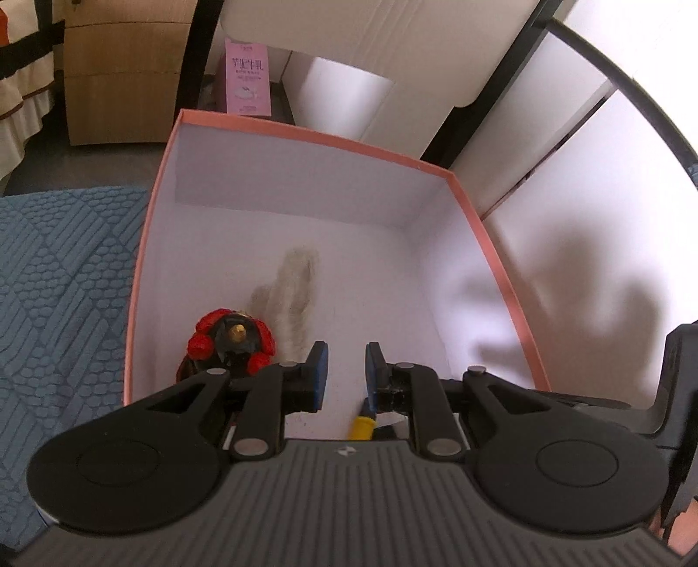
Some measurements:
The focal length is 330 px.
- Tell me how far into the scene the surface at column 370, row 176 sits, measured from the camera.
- 36.6 cm.
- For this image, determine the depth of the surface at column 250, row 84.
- 98.0 cm.
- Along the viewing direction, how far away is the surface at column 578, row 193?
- 29.7 cm.
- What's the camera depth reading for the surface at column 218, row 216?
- 33.2 cm.
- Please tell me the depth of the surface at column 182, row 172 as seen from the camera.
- 28.9 cm.
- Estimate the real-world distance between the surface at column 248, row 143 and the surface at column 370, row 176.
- 14.4 cm.
